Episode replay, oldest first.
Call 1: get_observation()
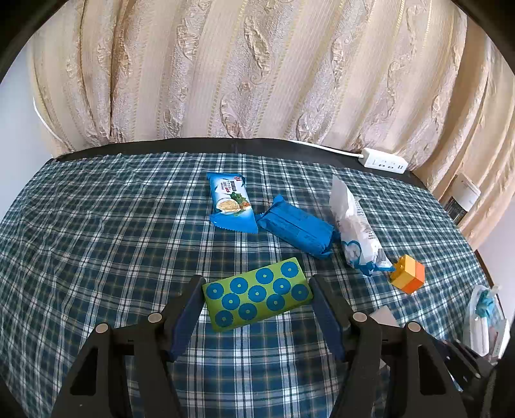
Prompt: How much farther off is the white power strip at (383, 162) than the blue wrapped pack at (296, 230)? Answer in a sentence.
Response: The white power strip at (383, 162) sits 21.8 centimetres further back.

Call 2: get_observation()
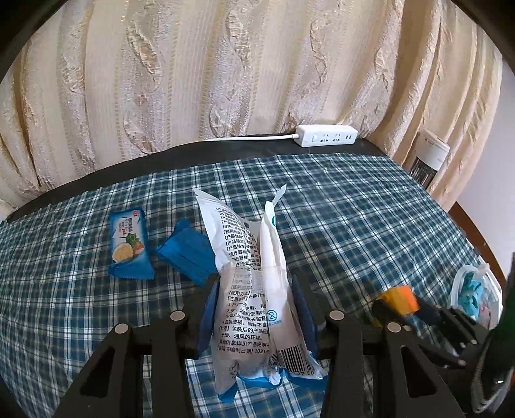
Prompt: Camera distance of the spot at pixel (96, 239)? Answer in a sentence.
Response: Its depth is about 20.7 centimetres.

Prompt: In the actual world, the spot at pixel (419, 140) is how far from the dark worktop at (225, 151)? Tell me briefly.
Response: Around 61.7 centimetres, point to point.

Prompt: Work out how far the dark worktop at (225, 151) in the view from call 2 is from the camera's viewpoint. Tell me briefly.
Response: 35.7 centimetres or so.

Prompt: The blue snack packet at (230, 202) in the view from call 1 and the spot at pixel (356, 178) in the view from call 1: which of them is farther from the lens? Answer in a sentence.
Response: I think the spot at pixel (356, 178) in the view from call 1.

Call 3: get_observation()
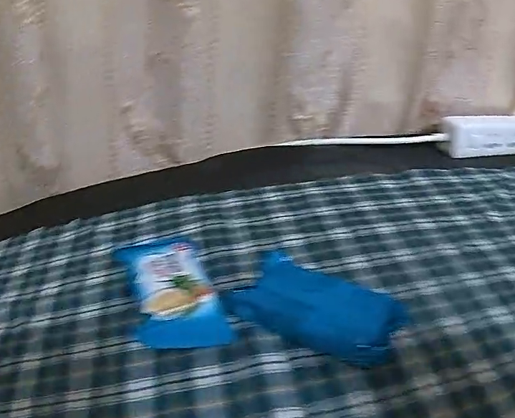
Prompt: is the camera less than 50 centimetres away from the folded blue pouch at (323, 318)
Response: Yep.

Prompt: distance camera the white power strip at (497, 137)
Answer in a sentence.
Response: The white power strip at (497, 137) sits about 49.6 centimetres away.

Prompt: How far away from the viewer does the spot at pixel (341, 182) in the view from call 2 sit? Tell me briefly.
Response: Looks like 32.9 centimetres.

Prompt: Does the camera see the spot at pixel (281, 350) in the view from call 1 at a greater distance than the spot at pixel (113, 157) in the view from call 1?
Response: Nope.

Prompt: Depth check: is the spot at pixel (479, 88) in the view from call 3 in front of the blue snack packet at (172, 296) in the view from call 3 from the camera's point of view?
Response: Nope.

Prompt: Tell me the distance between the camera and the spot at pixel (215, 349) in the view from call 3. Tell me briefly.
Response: Around 24.3 centimetres.

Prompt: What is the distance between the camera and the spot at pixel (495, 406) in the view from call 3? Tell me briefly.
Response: 19.1 centimetres from the camera.

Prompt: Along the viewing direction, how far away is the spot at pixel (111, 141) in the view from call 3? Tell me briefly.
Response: 44.8 centimetres.

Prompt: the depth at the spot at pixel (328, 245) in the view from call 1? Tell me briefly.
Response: 21.6 centimetres from the camera.

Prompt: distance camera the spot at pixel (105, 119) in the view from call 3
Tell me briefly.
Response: Close to 43.3 centimetres.

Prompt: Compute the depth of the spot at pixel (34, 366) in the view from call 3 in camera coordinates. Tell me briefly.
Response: About 24.1 centimetres from the camera.

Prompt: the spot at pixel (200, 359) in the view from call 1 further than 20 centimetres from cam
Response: Nope.

